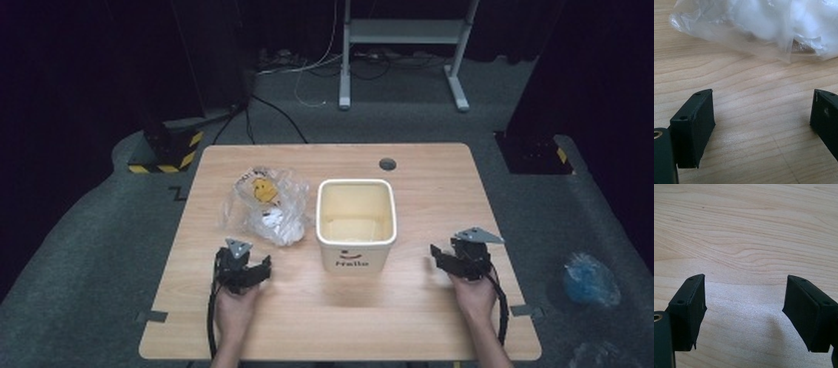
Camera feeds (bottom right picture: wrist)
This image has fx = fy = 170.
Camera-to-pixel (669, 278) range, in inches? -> Approximately 5.3 inches
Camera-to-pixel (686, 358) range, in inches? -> Approximately 4.1 inches
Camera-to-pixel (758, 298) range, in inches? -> Approximately 5.1 inches
